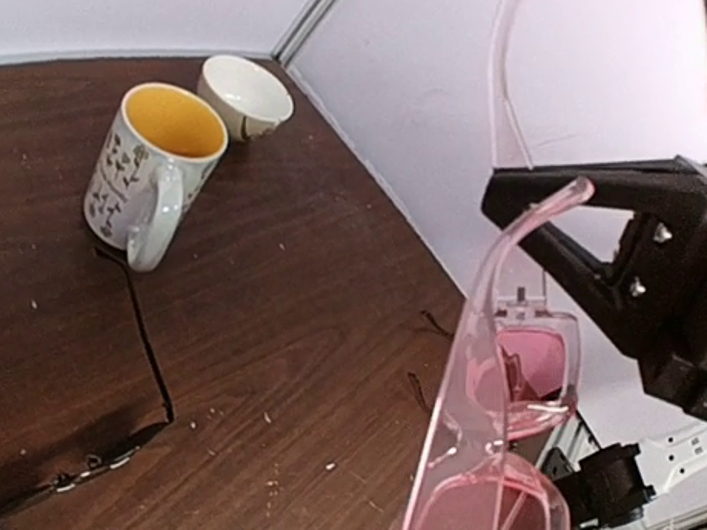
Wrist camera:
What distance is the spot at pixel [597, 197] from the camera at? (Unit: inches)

6 in

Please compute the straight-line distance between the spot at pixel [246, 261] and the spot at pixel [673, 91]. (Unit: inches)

22 in

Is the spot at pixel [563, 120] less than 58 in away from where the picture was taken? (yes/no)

yes

